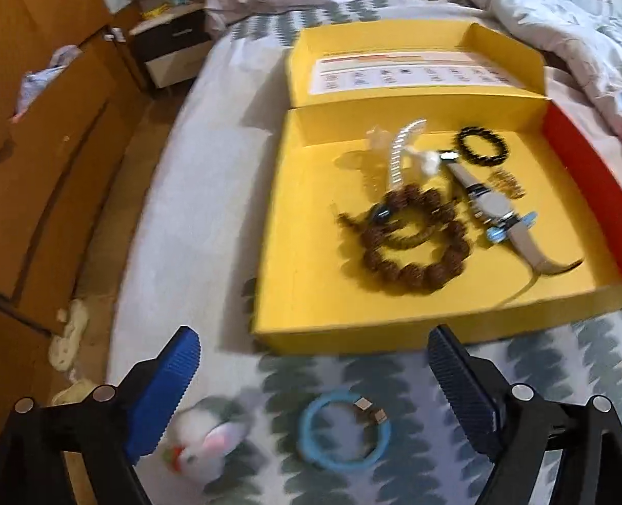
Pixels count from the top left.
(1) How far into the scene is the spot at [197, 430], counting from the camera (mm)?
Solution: The depth is 182mm.
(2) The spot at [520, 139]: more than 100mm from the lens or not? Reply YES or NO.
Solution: YES
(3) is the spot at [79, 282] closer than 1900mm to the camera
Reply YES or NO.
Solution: YES
